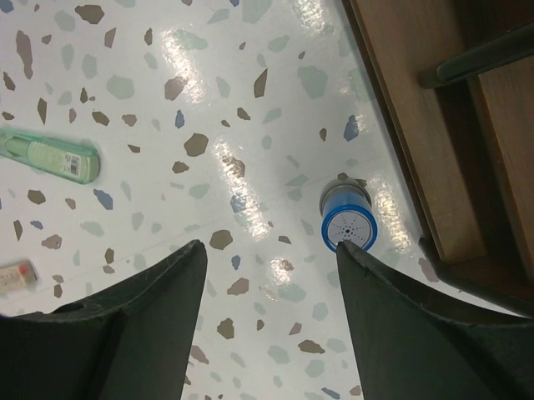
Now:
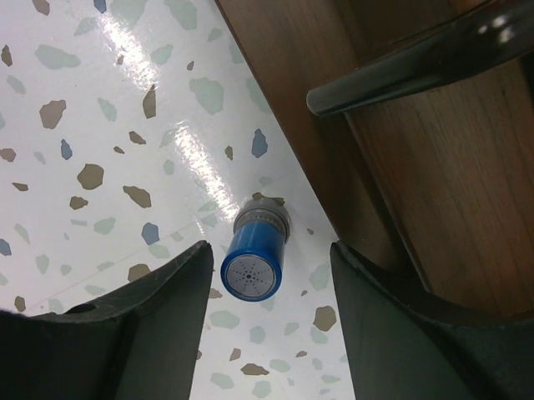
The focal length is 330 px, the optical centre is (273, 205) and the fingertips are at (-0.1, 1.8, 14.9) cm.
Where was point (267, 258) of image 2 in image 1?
[367, 216]
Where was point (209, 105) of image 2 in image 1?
[312, 90]
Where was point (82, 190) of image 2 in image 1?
[186, 156]
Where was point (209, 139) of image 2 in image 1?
[307, 120]
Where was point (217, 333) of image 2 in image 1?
[281, 305]
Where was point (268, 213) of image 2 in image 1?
[355, 189]
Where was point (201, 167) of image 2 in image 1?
[295, 145]
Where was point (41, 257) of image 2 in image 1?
[137, 214]
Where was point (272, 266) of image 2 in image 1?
[370, 223]
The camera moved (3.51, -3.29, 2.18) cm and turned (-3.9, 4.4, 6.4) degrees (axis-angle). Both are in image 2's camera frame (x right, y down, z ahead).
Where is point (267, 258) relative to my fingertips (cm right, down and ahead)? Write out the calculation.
Same point in image 1: (367, 216)
Lens distortion: small
Corrected for the turn = (367, 216) rotated by (3.9, -4.4, -6.4) degrees = (340, 185)
Parallax in x = 340 − 267 = 73 px
Pixels from centre = 340 − 273 = 67 px
Depth = (focal length × move right − pixels from centre × move ahead) ÷ parallax = (330 × 3.51 − 67 × 2.18) ÷ 73 = (1158.3 − 146.06) ÷ 73 = 1012.24 ÷ 73 = 13.9 cm
Right of the camera = (x − centre x) × depth ÷ focal length = (267 − 273) × 13.9 ÷ 330 = -0.3 cm
Down from the camera = (y − centre y) × depth ÷ focal length = (258 − 205) × 13.9 ÷ 330 = 2.2 cm
Offset = (right, down, depth) − fingertips = (-0.3, 2.2, 13.9) − (-0.1, 1.8, 14.9) = (-0.2, 0.4, -1.0) cm
Is that point where the fingertips would close? yes
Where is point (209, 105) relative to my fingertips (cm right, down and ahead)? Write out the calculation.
Same point in image 1: (312, 90)
Lens distortion: small
Corrected for the turn = (312, 90) rotated by (3.9, -4.4, -6.4) degrees = (273, 62)
Parallax in x = 273 − 209 = 64 px
Pixels from centre = 273 − 273 = 0 px
Depth = (focal length × move right − pixels from centre × move ahead) ÷ parallax = (330 × 3.51 − 0 × 2.18) ÷ 64 = (1158.3 − 0) ÷ 64 = 1158.3 ÷ 64 = 18.1 cm
Right of the camera = (x − centre x) × depth ÷ focal length = (209 − 273) × 18.1 ÷ 330 = -3.5 cm
Down from the camera = (y − centre y) × depth ÷ focal length = (105 − 205) × 18.1 ÷ 330 = -5.5 cm
Offset = (right, down, depth) − fingertips = (-3.5, -5.5, 18.1) − (-0.1, 1.8, 14.9) = (-3.4, -7.3, 3.2) cm
Is that point where the fingertips would close? no
